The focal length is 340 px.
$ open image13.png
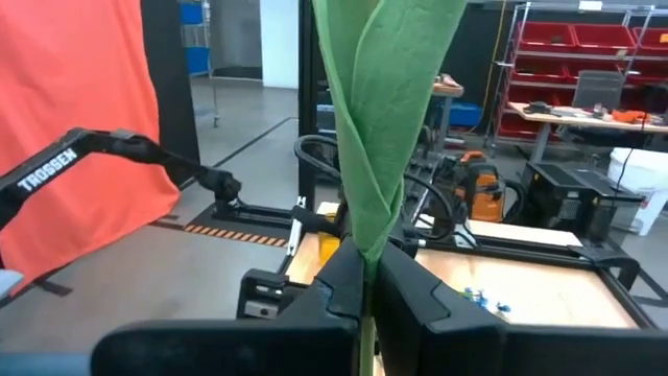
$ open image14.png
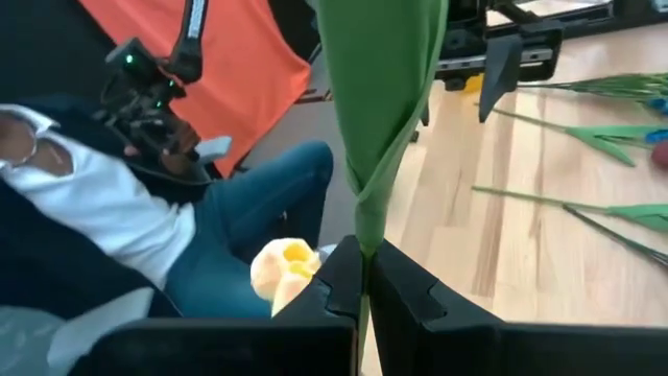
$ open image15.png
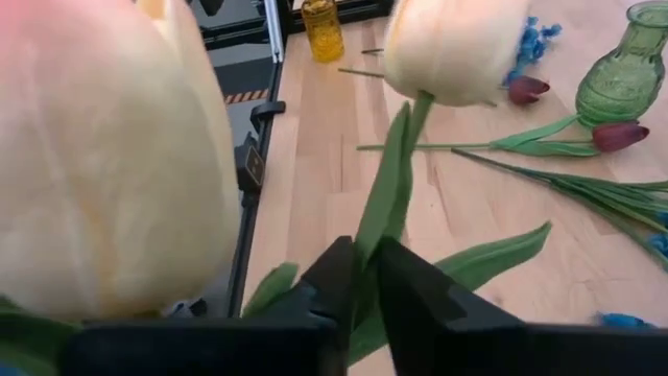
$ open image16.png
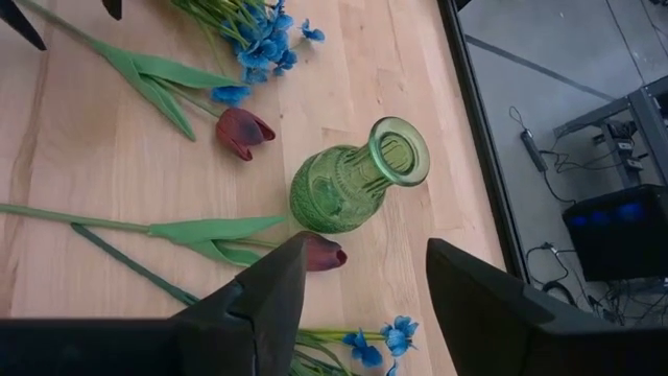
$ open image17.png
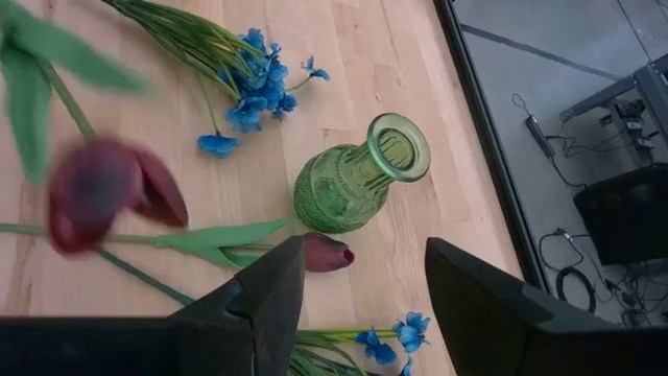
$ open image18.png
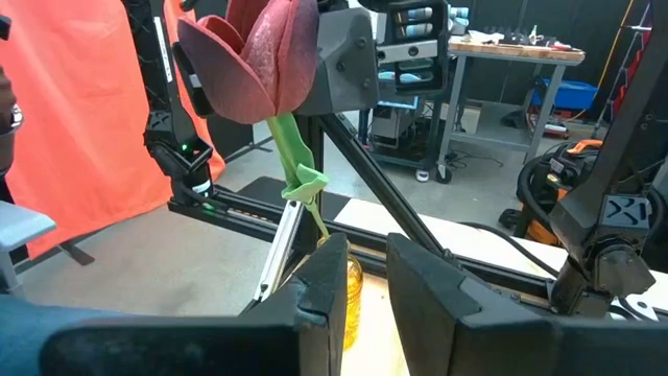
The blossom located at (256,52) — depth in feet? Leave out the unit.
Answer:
0.4
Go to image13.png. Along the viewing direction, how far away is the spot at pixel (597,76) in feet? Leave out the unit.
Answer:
10.9
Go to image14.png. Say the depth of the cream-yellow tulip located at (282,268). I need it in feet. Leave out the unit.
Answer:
0.6
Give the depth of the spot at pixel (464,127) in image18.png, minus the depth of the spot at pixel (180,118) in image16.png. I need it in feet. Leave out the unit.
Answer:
7.5
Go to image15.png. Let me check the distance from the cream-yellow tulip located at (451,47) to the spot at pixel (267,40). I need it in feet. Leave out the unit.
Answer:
2.4
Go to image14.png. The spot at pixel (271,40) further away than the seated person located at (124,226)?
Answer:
Yes
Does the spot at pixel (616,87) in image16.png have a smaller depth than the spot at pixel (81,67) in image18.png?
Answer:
No
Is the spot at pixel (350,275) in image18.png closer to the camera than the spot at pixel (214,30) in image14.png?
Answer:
Yes
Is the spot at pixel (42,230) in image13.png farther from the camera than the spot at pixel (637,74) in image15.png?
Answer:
Yes
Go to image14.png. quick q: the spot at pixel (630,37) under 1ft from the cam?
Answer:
No
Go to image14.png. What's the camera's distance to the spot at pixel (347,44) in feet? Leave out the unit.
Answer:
0.2
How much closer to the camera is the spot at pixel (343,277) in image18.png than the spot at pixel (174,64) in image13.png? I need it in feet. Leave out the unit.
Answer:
8.8
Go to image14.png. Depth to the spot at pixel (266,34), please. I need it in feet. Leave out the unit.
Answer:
8.3
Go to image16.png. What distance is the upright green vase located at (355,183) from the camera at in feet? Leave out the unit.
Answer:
0.8
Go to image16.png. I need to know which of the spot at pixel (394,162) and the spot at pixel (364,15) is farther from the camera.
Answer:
spot at pixel (364,15)
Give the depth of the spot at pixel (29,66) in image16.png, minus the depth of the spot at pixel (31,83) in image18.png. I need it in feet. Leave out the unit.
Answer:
-4.1
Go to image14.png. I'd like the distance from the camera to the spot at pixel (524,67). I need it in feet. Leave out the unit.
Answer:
1.1
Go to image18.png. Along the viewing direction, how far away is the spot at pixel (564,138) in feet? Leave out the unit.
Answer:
11.0
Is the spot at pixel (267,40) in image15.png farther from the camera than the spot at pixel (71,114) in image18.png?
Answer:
No
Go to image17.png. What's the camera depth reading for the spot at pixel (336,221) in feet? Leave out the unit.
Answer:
0.9
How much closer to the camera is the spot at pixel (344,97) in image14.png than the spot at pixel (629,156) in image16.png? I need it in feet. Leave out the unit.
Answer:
7.3
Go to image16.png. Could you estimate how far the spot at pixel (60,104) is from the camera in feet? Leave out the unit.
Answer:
0.8
